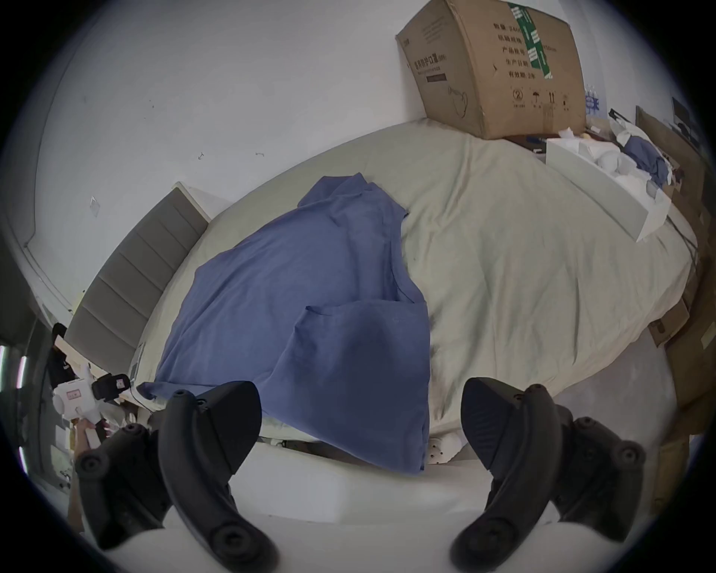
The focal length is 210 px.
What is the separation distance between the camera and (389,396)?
0.171m

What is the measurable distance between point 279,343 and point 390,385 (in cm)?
16.0

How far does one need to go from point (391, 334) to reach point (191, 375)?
1.230 ft

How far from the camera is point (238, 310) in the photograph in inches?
13.56

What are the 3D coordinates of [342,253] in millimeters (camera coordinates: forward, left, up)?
(329, 24, 53)

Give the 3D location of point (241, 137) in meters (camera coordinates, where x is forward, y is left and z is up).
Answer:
(0.857, 0.635, 0.815)

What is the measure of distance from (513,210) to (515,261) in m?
0.113

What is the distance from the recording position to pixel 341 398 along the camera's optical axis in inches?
7.18

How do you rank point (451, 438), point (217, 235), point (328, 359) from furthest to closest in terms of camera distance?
1. point (217, 235)
2. point (328, 359)
3. point (451, 438)

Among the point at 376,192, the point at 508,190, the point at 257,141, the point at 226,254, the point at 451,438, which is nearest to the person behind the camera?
the point at 451,438

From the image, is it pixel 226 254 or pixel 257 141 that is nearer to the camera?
pixel 226 254

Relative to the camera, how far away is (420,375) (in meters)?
0.175

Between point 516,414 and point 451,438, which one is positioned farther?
point 451,438

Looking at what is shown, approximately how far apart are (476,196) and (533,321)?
240 millimetres

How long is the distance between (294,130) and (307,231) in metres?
0.870

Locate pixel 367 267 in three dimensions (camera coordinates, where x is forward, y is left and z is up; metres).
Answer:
(0.291, -0.013, 0.027)

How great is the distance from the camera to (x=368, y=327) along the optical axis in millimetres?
218

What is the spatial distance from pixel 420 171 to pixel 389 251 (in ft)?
0.908

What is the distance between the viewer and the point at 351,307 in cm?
24.1

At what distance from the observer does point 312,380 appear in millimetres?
202

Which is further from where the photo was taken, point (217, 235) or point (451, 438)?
point (217, 235)

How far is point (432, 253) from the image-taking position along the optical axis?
27.2 centimetres

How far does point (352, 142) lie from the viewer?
87.9 centimetres
